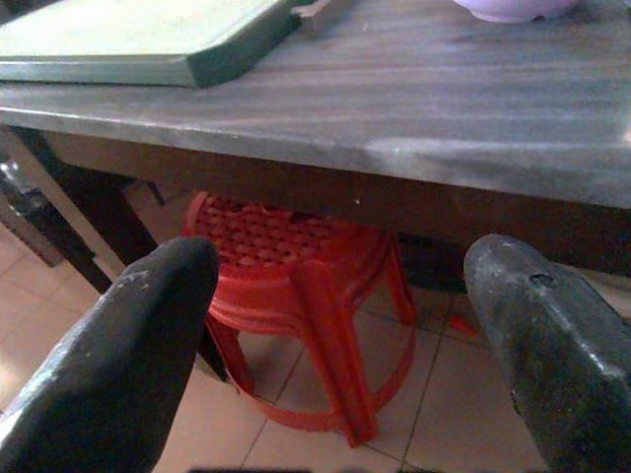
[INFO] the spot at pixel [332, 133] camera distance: 200 millimetres
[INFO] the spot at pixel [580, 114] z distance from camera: 169 millimetres
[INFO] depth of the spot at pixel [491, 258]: 91 millimetres
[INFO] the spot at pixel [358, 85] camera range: 229 millimetres
